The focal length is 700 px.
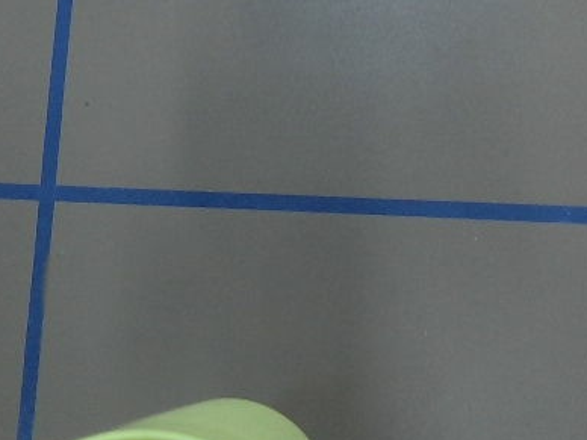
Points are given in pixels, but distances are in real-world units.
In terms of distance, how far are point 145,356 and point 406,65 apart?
22.8 cm

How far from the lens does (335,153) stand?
0.405m

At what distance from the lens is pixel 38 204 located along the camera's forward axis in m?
0.423

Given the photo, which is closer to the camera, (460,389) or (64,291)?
(460,389)

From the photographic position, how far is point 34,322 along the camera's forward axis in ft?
1.377

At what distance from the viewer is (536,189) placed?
0.393 metres

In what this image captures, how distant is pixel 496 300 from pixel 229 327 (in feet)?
0.500

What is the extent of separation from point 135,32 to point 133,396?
0.218 m

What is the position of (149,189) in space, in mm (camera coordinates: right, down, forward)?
(-86, -18, 416)

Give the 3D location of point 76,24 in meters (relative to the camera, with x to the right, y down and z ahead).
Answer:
(-0.134, -0.121, 0.425)

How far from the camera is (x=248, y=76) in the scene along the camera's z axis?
0.412 m

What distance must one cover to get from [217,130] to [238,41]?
0.181 feet

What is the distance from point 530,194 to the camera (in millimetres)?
393

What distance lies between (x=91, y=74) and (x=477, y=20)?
0.232m

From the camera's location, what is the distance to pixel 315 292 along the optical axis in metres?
0.403

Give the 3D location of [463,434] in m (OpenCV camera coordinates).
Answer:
(0.094, 0.118, 0.392)

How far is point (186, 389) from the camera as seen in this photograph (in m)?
0.409

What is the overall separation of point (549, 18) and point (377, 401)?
0.238 meters

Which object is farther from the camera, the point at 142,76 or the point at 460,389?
the point at 142,76

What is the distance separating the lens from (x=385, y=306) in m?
0.399
